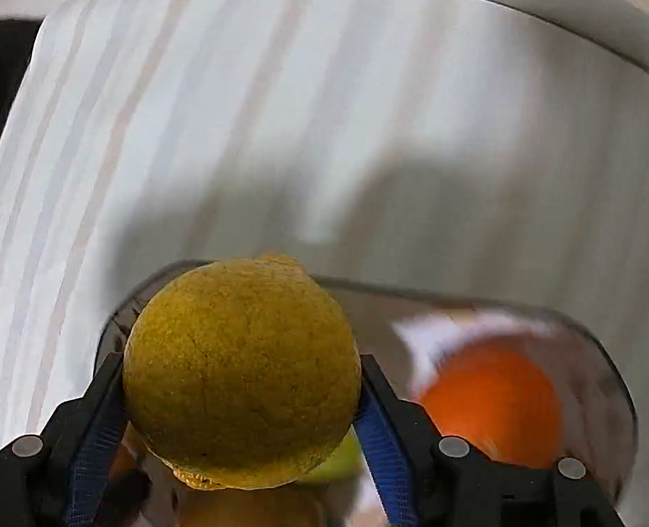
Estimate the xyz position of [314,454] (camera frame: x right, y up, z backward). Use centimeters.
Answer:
(-0.1, -4.4, -9.3)

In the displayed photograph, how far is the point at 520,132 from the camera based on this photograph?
180 millimetres

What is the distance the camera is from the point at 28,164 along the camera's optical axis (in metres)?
0.258

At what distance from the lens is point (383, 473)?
8.8 cm

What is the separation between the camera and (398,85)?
0.194 m

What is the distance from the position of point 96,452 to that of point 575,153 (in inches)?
8.40

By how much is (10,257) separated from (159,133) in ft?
0.530

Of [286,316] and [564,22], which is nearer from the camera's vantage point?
[286,316]

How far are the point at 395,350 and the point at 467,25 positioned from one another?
0.160m

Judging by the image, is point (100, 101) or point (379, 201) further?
point (100, 101)

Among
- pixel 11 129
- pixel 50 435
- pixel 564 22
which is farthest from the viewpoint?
pixel 11 129

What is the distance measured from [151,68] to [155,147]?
5.4 centimetres

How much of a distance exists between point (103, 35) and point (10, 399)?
0.958 feet

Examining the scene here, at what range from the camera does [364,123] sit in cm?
19.8

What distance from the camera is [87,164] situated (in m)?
0.241

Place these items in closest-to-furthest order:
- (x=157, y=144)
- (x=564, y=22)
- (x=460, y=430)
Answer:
(x=460, y=430)
(x=564, y=22)
(x=157, y=144)

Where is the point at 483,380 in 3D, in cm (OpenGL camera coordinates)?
(5.9, -4.2, -14.4)

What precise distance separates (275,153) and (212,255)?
0.203 feet

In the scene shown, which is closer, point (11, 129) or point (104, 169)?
point (104, 169)

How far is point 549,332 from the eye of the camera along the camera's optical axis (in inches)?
5.99

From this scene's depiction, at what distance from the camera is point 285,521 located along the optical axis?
0.149 metres

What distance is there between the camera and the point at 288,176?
20.7 centimetres

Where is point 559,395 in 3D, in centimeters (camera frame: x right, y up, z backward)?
(10.3, -5.5, -15.8)
